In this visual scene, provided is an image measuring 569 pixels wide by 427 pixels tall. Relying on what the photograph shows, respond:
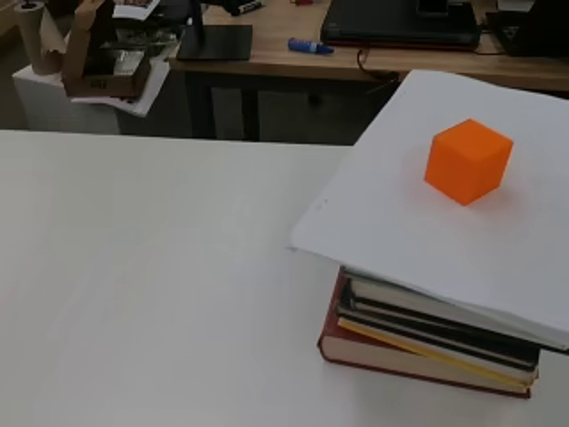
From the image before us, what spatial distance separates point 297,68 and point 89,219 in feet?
2.176

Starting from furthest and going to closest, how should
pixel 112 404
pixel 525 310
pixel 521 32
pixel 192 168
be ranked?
pixel 521 32 > pixel 192 168 > pixel 112 404 > pixel 525 310

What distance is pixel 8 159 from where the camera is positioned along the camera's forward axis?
0.758m

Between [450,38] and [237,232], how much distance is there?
0.809 metres

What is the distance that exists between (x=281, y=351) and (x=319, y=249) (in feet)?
0.634

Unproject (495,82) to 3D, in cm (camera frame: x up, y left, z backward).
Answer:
(27.5, -43.7, -114.4)

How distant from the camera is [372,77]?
45.89 inches

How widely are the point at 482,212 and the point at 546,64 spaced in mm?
940

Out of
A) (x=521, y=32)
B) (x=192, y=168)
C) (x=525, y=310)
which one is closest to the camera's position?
(x=525, y=310)

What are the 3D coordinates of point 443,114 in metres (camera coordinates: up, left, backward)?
(0.085, -0.134, -0.464)

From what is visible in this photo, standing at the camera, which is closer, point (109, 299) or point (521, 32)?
point (109, 299)

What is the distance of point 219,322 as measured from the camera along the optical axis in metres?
0.538

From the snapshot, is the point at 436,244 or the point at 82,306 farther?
the point at 82,306

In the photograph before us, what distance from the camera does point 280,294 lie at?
564 millimetres

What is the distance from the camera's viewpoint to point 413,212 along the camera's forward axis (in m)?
0.378

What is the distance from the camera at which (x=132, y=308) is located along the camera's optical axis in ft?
1.820

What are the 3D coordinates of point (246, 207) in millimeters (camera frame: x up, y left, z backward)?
(8, 51, -670)

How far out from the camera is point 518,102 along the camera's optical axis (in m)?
0.478

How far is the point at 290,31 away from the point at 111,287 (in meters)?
0.909

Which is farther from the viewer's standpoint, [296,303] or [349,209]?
[296,303]

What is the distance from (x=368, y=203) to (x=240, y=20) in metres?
1.090

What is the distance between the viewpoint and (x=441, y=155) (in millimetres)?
378

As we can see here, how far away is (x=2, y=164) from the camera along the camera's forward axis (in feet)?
2.452
